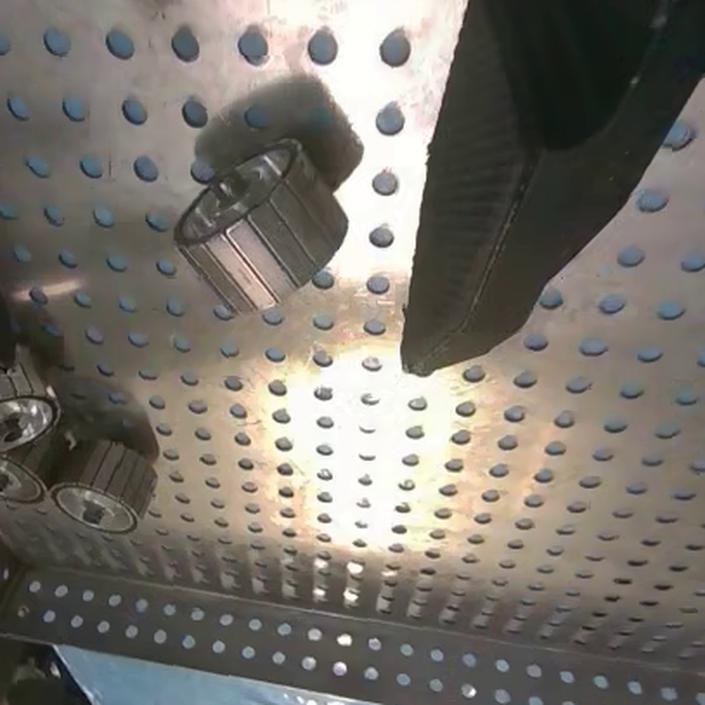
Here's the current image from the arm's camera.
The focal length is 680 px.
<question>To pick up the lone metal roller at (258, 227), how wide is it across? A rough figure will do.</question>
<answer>35 mm</answer>
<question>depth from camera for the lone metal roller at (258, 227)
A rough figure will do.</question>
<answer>143 mm</answer>
